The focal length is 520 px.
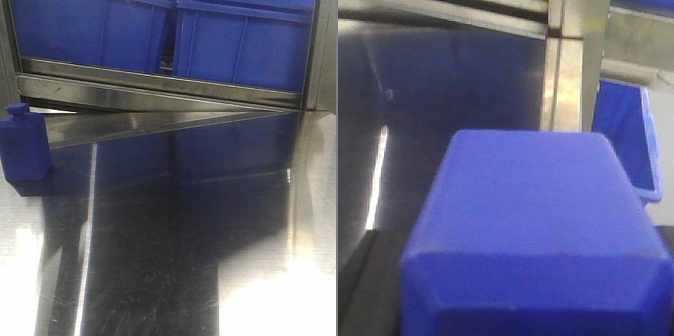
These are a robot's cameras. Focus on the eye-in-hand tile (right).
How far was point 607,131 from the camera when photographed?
122.1 centimetres

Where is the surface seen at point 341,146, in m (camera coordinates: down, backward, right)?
(-0.019, -0.440, -0.136)

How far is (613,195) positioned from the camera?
0.300ft

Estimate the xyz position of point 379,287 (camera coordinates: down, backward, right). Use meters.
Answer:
(0.020, -0.092, -0.022)

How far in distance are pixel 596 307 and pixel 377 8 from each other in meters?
0.578

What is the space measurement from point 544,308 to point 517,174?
35 mm

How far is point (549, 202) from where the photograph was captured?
91mm

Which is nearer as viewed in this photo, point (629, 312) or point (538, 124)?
point (629, 312)

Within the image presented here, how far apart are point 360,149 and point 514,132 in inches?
13.41

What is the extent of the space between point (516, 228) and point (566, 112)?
0.406 metres

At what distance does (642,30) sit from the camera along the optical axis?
0.604m

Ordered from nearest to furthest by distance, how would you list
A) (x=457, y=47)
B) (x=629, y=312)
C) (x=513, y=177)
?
(x=629, y=312), (x=513, y=177), (x=457, y=47)

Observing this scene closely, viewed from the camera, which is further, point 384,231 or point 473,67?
point 473,67

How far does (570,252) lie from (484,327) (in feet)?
0.051

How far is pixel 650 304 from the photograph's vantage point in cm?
7.3

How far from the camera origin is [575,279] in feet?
0.241

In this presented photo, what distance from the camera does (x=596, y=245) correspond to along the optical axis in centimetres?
7.7

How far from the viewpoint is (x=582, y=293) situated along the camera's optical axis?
0.073 meters

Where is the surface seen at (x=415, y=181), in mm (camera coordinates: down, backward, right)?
(10, -414, -70)

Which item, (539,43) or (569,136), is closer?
(569,136)

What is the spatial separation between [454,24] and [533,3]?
9.4 cm

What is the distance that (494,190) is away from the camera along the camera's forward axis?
0.095m

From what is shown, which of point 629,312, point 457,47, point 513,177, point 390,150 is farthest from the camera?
point 457,47
